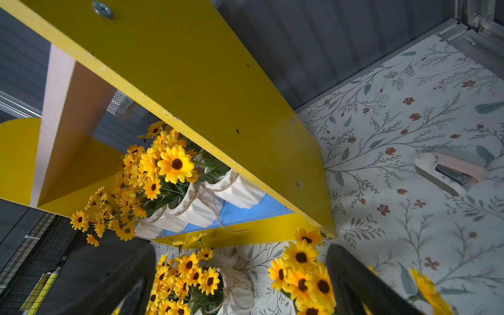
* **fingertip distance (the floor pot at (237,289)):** 31.3 cm
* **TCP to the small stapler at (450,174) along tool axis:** 14.5 cm
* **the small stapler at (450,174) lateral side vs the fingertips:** right
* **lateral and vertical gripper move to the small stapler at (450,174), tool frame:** right 28.1 cm / down 4.3 cm
